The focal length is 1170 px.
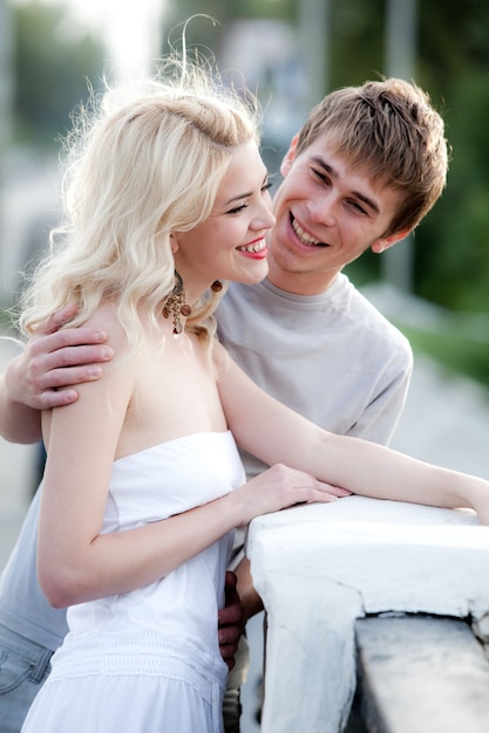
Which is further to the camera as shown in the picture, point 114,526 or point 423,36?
point 423,36

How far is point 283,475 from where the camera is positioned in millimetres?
2602

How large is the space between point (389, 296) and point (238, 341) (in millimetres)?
18673

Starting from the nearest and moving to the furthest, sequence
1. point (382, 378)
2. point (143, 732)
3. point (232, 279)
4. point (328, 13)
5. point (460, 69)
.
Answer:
point (143, 732) < point (232, 279) < point (382, 378) < point (460, 69) < point (328, 13)

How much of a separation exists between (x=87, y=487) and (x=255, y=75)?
35.4 metres

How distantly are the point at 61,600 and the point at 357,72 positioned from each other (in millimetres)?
36101

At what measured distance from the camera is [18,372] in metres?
2.82

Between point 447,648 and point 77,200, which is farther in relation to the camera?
point 77,200

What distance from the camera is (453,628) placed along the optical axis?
6.59ft

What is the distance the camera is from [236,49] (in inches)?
1613

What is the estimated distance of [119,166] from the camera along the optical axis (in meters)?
2.66

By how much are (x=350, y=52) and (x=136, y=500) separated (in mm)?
36547

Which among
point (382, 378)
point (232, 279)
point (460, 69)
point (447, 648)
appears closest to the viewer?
point (447, 648)

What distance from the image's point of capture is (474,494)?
2.53m

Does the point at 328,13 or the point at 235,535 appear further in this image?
the point at 328,13

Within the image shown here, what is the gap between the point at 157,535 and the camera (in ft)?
8.09

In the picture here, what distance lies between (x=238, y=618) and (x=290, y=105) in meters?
34.1

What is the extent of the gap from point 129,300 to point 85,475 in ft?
1.43

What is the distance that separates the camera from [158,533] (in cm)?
247

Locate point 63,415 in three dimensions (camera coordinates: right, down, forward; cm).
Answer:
(-38, 10, 246)

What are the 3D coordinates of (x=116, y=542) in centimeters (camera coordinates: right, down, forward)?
(-26, 37, 242)

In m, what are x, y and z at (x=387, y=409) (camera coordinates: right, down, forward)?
(0.43, 0.13, 3.50)

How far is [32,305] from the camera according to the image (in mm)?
3184
